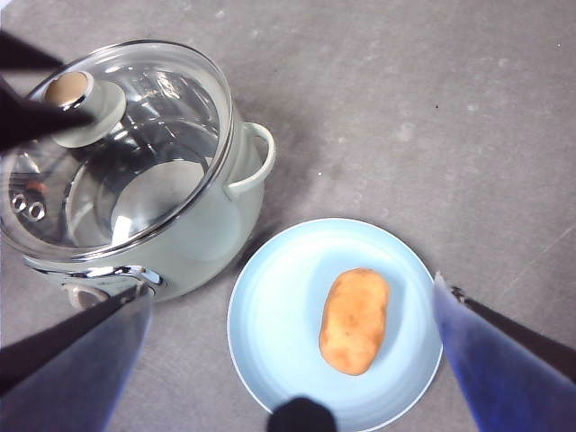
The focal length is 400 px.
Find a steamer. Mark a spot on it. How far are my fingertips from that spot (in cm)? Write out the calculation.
Where the fingertips would meet: pixel (294, 293), depth ≈ 13.4 cm
Steamer: pixel (226, 226), depth ≈ 37.7 cm
Forward = object depth − fingertip depth = 37.7 − 13.4 = 24.3 cm
Right of the fingertips ≈ -6.4 cm
Down from the fingertips ≈ -1.5 cm
Total distance = √(forward² + right² + down²) = √(24.3² + (-6.4)² + (-1.5)²) = 25.2 cm
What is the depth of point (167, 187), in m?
0.477
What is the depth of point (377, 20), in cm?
59.1
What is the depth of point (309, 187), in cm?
47.6
